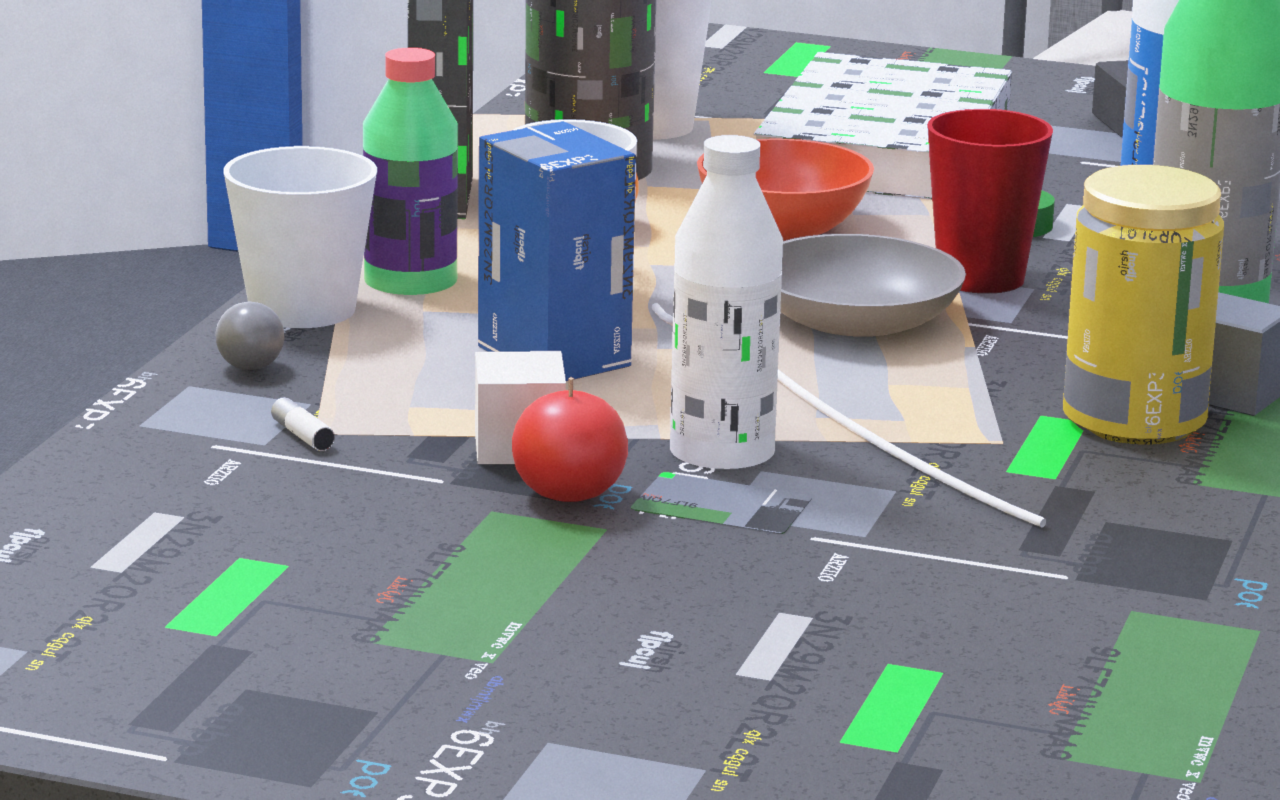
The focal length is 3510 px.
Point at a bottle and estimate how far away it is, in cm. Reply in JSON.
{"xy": [726, 315], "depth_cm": 188.7}
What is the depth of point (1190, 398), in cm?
196.0
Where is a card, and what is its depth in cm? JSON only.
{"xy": [722, 503], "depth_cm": 187.5}
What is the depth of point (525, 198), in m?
2.007
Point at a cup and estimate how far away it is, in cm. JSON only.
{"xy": [987, 192], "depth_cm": 215.6}
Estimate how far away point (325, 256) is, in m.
2.087
